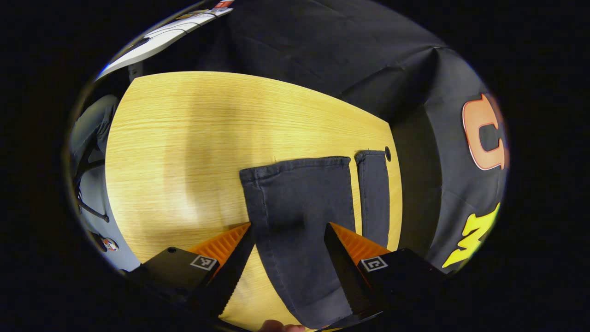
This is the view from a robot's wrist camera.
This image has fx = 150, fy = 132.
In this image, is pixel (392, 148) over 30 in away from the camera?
Nope.

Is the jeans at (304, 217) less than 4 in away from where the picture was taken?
Nope.

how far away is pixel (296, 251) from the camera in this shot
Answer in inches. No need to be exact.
7 in.

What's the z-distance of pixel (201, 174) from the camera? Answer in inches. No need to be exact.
5 in.

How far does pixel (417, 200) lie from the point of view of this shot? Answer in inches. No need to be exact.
17 in.

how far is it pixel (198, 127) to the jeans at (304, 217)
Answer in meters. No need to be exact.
0.18 m.

